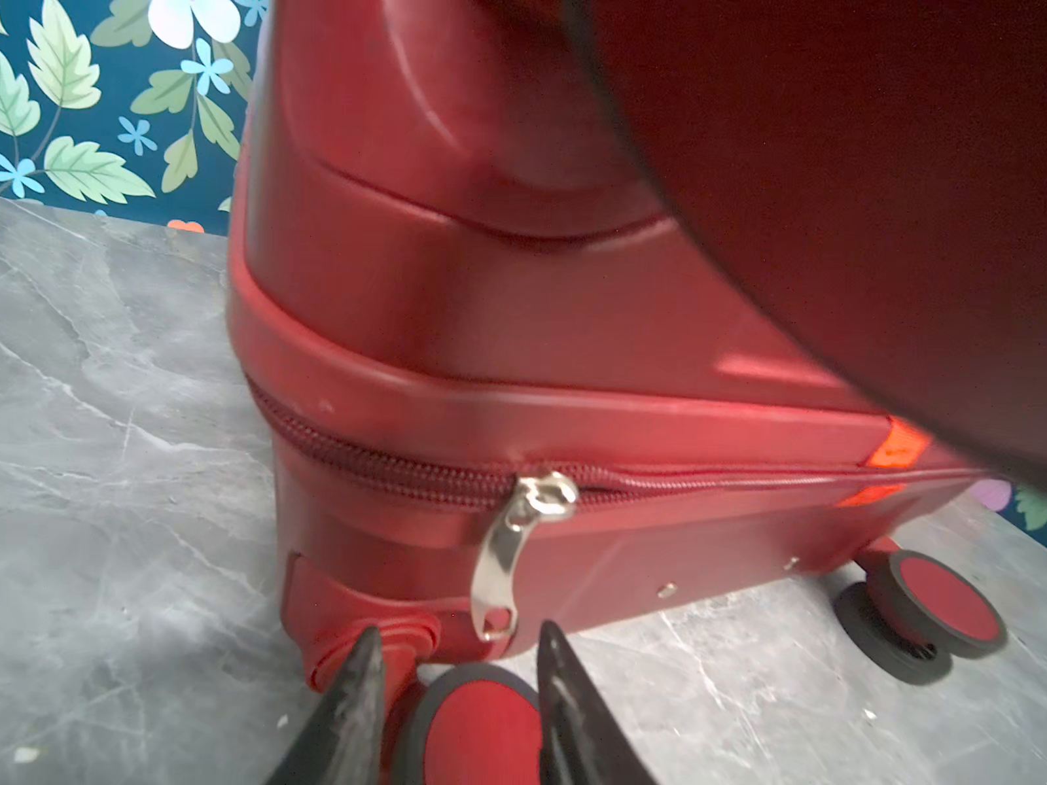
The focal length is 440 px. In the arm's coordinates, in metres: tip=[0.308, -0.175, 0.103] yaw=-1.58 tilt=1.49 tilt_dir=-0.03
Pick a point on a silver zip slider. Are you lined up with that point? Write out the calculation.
Silver zip slider: at (542, 500)
Where the gripper would land if lowered vertically: (416, 741)
Offset right in the image ≈ 0.009 m
Offset up in the image ≈ 0.014 m
Image right, in the arm's axes = (cos(yaw), sin(yaw)) = (cos(-1.58), sin(-1.58)) = (-0.009, -1.000)
Image up, in the arm's axes = (-sin(yaw), cos(yaw)) = (1.000, -0.009)
Move = offset right × image right + offset up × image up = 0.009 × (-0.009, -1.000) + 0.014 × (1.000, -0.009) = (0.014, -0.009) m
New position = tip + move = (0.308, -0.175) + (0.014, -0.009) = (0.322, -0.184) m
Length of the move = √(0.014² + (-0.009)²) = 0.017 m
Lined up (within 0.02 m)? 0.017 < 0.02, so yes
